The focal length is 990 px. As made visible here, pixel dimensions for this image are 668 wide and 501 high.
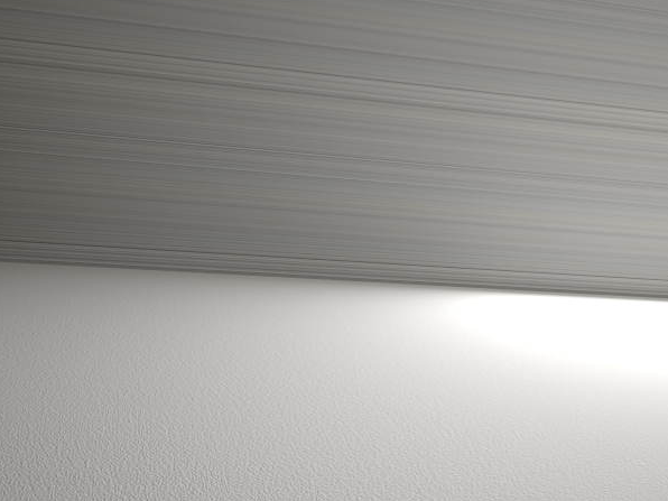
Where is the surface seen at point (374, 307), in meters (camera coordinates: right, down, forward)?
(0.17, 0.24, 4.09)

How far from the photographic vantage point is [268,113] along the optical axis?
4568 millimetres

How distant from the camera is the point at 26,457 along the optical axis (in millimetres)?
2035

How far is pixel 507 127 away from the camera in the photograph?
482 centimetres

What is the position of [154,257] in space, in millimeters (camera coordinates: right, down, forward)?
(-814, 29, 4553)

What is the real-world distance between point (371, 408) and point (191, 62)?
2377 mm

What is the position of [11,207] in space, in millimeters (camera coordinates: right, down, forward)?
(-1401, -187, 4400)

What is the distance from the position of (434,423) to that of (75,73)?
262 cm

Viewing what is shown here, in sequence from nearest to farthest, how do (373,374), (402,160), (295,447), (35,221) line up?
1. (295,447)
2. (373,374)
3. (35,221)
4. (402,160)

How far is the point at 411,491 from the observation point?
201 cm

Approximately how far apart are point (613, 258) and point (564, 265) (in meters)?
0.28

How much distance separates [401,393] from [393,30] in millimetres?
2360

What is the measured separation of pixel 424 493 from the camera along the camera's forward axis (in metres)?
2.01

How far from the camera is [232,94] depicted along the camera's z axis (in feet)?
14.8

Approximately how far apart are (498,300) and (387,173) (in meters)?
0.81

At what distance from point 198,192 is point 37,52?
0.91 meters

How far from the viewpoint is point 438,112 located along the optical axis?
474 cm

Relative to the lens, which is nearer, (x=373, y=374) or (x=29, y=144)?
(x=373, y=374)

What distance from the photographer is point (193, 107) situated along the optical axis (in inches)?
177

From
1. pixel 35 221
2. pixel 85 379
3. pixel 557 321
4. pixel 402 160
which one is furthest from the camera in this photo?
pixel 402 160

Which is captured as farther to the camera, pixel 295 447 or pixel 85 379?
pixel 85 379

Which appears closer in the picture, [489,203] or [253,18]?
[253,18]

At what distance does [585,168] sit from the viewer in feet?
16.2
